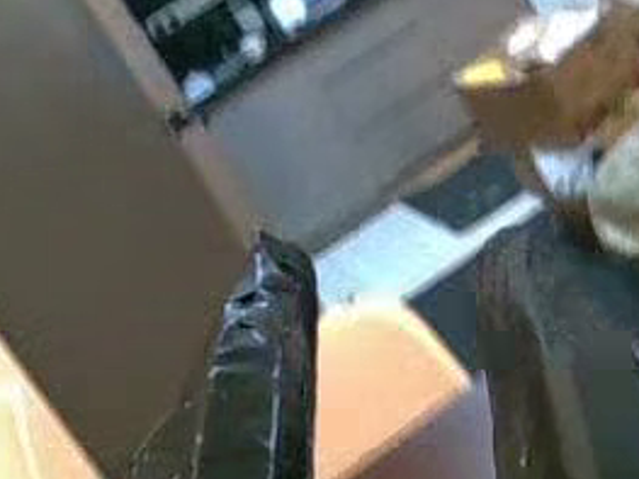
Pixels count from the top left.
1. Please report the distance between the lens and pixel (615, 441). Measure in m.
0.074 m
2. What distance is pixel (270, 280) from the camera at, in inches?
3.7 in
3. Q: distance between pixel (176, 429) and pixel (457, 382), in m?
0.785 m
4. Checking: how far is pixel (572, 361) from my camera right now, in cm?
8.1 cm
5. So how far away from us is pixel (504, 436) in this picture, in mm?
84 mm
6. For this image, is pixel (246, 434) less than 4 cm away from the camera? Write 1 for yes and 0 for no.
0
